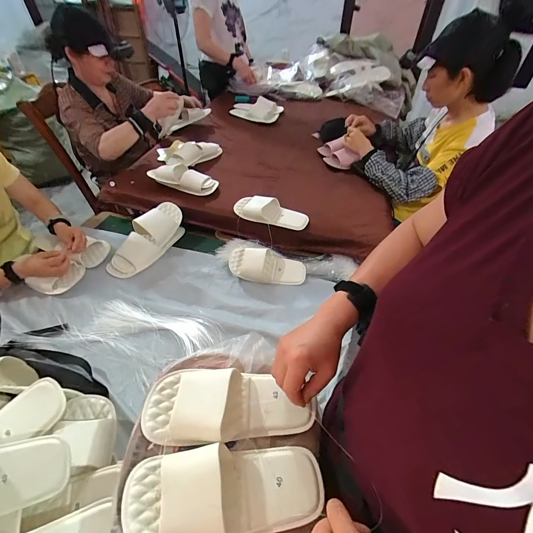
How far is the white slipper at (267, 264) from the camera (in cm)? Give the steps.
Edge pixels: (228, 260), (306, 272)
Physical size across the view: about 23.9 cm
Size in the image = sqrt((306 - 228)^2 + (272 - 260)^2) = 79 px
Focal length: about 290 px
Distance = focal length * physical size / size in the image = 290 * 23.9 / 79 = 87.7 cm
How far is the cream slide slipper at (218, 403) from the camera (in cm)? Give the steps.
Edge pixels: (140, 416), (316, 405)
Physical size across the view: about 24.3 cm
Size in the image = sqrt((316 - 140)^2 + (416 - 405)^2) = 176 px
Distance = focal length * physical size / size in the image = 290 * 24.3 / 176 = 40.0 cm
